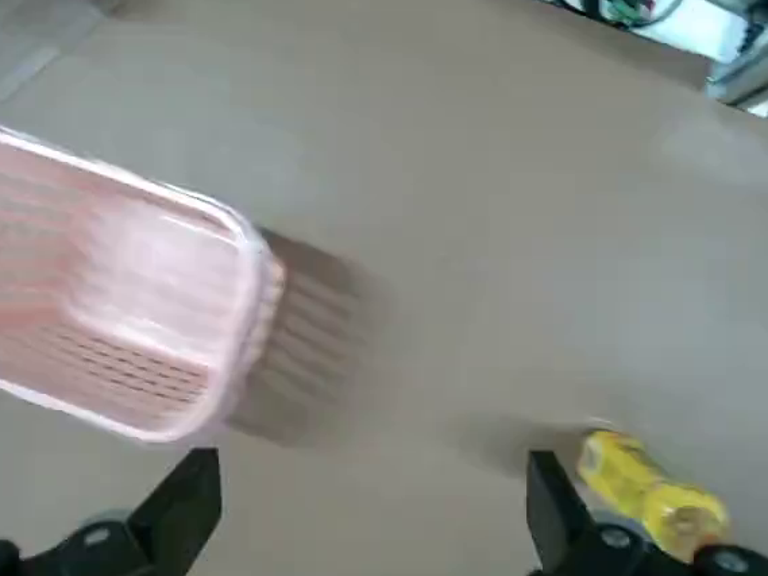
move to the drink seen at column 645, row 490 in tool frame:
right by 19.2 centimeters, down by 13.8 centimeters, forward by 23.7 centimeters
